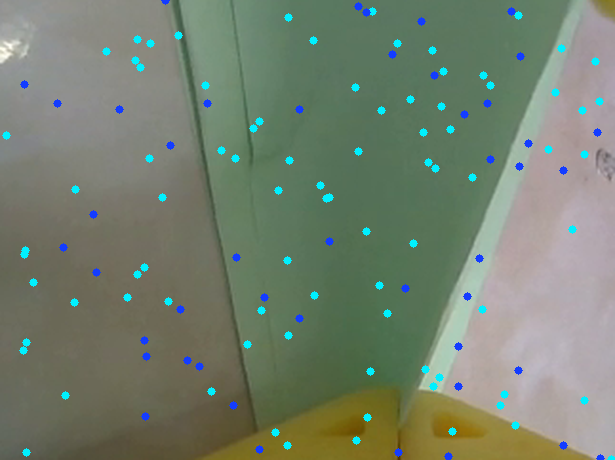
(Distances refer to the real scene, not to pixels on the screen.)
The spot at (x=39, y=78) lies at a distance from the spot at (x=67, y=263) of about 1.8 centimetres.
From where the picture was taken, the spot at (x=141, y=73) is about 7.9 centimetres away.
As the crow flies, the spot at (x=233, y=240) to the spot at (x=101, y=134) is 1.9 centimetres.
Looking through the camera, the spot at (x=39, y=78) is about 7.3 centimetres away.
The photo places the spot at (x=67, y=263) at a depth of 7.8 centimetres.
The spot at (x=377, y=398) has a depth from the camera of 8.9 centimetres.
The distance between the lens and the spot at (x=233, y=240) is 8.8 centimetres.
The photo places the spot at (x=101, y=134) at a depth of 7.8 centimetres.
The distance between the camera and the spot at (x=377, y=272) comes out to 8.9 centimetres.
